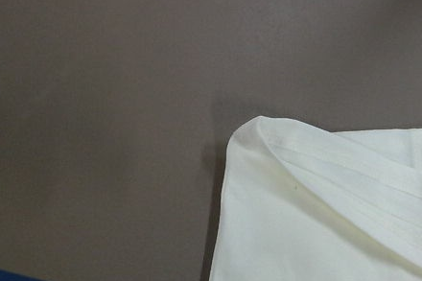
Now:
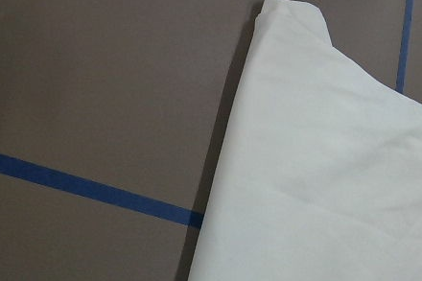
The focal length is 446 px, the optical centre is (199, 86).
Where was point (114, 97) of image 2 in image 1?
[149, 197]
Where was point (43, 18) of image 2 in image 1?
[70, 115]
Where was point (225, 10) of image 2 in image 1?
[267, 89]
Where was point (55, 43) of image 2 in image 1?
[82, 142]
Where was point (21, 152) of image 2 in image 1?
[45, 271]
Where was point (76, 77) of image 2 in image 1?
[106, 177]
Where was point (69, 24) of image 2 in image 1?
[97, 119]
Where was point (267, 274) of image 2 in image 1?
out of view
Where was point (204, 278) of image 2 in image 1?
out of view
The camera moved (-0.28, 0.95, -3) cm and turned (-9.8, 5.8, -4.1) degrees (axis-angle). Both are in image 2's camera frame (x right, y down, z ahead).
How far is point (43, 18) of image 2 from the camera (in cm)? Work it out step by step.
Match in image 1: (70, 115)
Lens distortion: small
With the camera's turn undone = (70, 115) rotated by (9.8, -5.8, 4.1) degrees = (19, 27)
Disparity in x = 19 - 43 = -24 px
Pixels from centre = 19 - 199 = -180 px
Depth = (focal length * move right - pixels from centre * move ahead) / disparity = (446 * (-0.28) - (-180) * (-3)) / (-24) = (-124.88 - 540) / (-24) = -664.88 / (-24) = 27.7 cm
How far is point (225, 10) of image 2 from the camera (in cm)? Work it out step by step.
Match in image 1: (267, 89)
Lens distortion: small
With the camera's turn undone = (267, 89) rotated by (9.8, -5.8, 4.1) degrees = (224, 16)
Disparity in y = 16 - 10 = 6 px, too small to triangulate
Depth ≈ 33.8 cm
